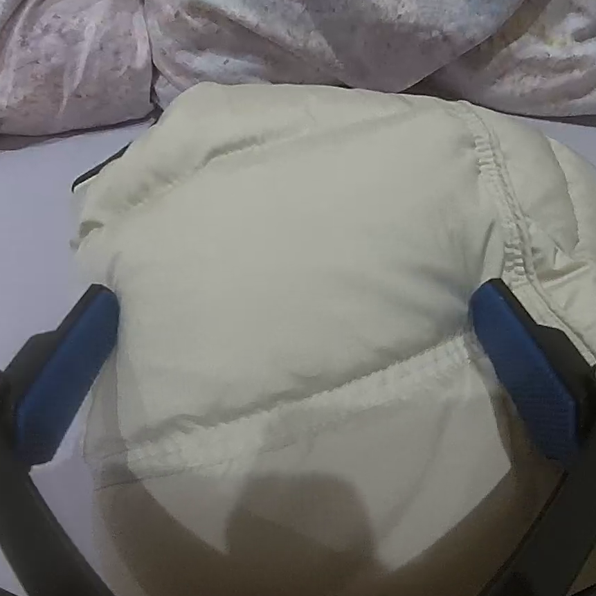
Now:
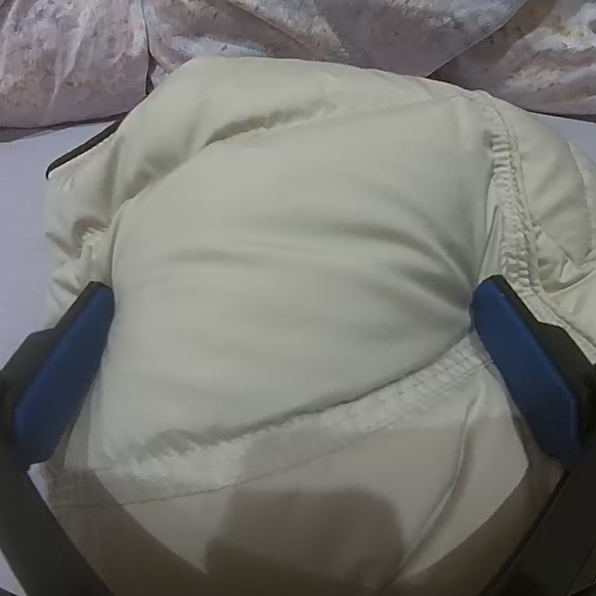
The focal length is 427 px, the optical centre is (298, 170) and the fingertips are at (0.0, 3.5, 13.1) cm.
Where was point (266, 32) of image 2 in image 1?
[266, 46]
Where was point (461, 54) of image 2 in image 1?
[449, 63]
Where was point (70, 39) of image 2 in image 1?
[77, 53]
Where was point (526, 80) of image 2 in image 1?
[509, 86]
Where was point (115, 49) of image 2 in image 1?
[121, 62]
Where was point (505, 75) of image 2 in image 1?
[490, 81]
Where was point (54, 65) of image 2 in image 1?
[62, 78]
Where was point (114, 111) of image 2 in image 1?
[120, 118]
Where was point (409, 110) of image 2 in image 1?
[395, 125]
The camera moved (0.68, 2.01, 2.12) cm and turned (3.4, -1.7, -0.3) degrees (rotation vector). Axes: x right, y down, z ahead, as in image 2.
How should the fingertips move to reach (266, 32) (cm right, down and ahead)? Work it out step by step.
Match in image 1: (266, 46)
Lens distortion: small
Without the rotation = (266, 46) rotated by (-3.4, 1.7, 0.3) degrees = (280, 73)
Disparity in y = 73 - 32 = 41 px
Pixels from centre = 73 - 170 = -97 px
Depth = (focal length * move down - pixels from centre * move ahead) / disparity = (427 * 2.01 - (-97) * 2.12) / 41 = (858.27 - (-205.64)) / 41 = 1063.91 / 41 = 25.9 cm
Right of the camera: about -2.0 cm
Down from the camera: about -8.7 cm
From the fingertips = (right, down, depth) - fingertips = (-2.0, -8.7, 25.9) - (0.0, 3.5, 13.1) = (-2.0, -12.2, 12.8) cm
Between the fingers? no
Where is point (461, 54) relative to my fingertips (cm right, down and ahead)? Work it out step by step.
Match in image 1: (449, 63)
Lens distortion: significant, but it mostly cancels in the depth
Without the rotation = (449, 63) rotated by (-3.4, 1.7, 0.3) degrees = (462, 89)
Disparity in y = 89 - 54 = 35 px
Pixels from centre = 89 - 170 = -81 px
Depth = (focal length * move down - pixels from centre * move ahead) / disparity = (427 * 2.01 - (-81) * 2.12) / 35 = (858.27 - (-171.72)) / 35 = 1029.99 / 35 = 29.4 cm
Right of the camera: about 12.1 cm
Down from the camera: about -8.7 cm
From the fingertips = (right, down, depth) - fingertips = (12.1, -8.7, 29.4) - (0.0, 3.5, 13.1) = (12.1, -12.2, 16.3) cm
Between the fingers? no
